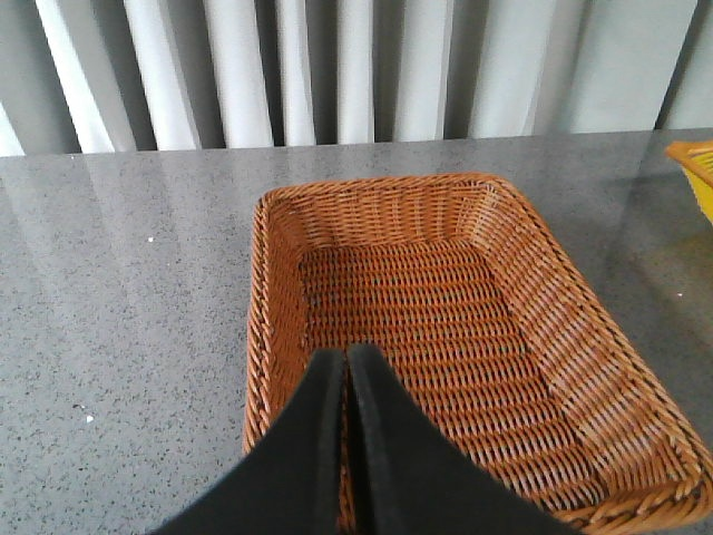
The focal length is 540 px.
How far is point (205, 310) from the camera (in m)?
0.469
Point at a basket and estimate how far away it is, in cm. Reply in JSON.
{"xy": [441, 270], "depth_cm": 49.3}
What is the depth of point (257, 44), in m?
0.651
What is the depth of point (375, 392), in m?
0.089
